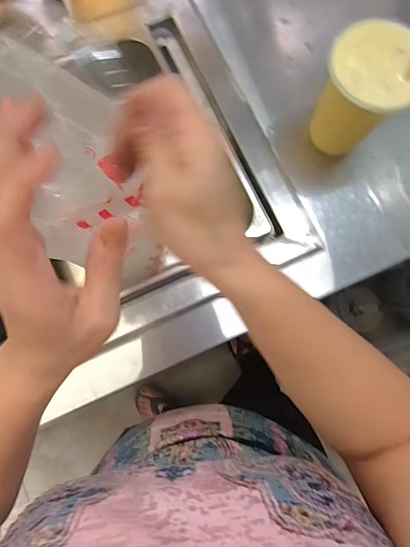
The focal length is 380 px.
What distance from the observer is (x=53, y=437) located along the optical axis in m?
1.24

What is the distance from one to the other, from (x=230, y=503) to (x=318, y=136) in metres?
0.45

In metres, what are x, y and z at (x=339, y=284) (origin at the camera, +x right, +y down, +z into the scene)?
(0.173, 0.015, 0.500)

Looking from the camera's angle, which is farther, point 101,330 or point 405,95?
point 405,95

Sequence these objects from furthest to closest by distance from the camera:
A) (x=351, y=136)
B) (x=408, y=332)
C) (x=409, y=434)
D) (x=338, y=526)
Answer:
(x=408, y=332), (x=351, y=136), (x=409, y=434), (x=338, y=526)

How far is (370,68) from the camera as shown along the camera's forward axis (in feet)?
1.39

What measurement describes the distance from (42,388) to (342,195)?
45.7cm

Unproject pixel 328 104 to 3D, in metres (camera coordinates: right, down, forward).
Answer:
(0.150, -0.206, 0.477)

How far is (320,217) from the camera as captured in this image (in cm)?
52.3

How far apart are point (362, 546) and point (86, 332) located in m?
0.17

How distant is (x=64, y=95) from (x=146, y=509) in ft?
0.87

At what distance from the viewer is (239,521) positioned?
0.668ft

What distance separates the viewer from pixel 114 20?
58.9 centimetres

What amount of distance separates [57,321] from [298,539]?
161 millimetres

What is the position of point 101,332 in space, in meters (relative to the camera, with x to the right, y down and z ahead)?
(-0.056, 0.032, 0.202)

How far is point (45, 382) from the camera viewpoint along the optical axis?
21.9cm

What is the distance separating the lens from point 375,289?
1283 millimetres

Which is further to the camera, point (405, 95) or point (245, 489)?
point (405, 95)

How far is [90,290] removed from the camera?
194 millimetres

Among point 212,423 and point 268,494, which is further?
point 212,423

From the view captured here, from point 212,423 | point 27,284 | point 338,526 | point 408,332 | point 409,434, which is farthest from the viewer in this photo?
point 408,332

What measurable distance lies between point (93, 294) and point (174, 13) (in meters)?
0.55

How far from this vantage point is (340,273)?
1.655 ft
